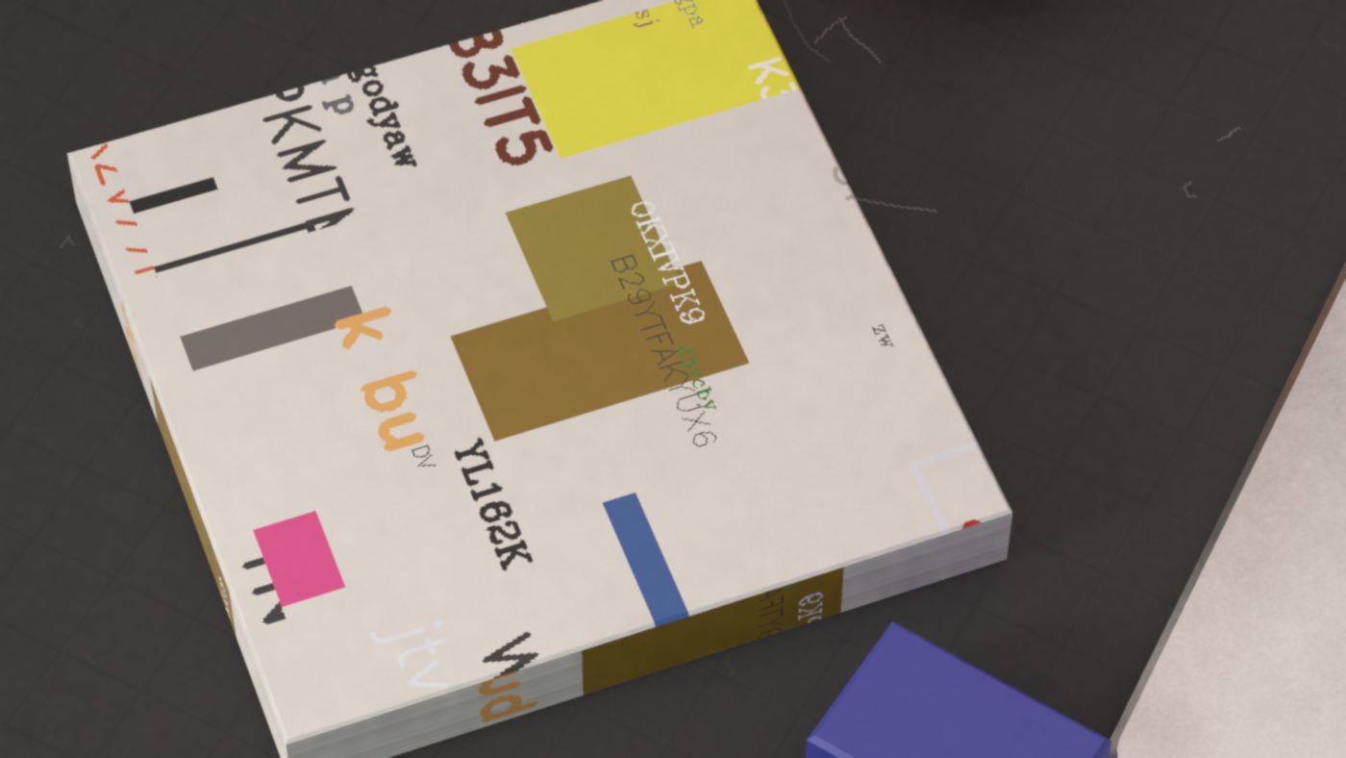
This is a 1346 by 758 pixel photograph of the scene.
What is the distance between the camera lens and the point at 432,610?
0.89 metres

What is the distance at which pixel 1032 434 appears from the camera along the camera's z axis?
944mm

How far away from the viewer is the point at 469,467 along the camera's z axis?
0.91m

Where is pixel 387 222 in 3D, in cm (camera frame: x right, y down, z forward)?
(-6.4, -3.5, 95.2)

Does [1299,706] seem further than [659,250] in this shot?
No

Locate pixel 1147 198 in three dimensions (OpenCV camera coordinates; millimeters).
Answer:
(111, -42, 982)

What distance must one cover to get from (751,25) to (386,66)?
0.282 feet

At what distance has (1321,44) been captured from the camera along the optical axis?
100.8 centimetres

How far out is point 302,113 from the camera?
969mm

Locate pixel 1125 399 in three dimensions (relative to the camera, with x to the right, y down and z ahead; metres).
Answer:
(0.102, 0.005, 0.949)

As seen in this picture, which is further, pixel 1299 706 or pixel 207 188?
pixel 207 188

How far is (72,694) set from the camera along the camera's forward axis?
2.968 ft

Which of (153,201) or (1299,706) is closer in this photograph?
(1299,706)

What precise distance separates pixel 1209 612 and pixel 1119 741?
3.8 centimetres

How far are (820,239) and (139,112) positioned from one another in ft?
0.55

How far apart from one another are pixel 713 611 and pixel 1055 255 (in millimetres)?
135

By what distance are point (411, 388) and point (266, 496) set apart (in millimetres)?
42

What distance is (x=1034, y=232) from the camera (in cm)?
97.6

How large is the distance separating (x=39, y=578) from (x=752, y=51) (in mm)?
206

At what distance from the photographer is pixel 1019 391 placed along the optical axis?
95.1 centimetres

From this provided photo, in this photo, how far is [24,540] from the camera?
927mm
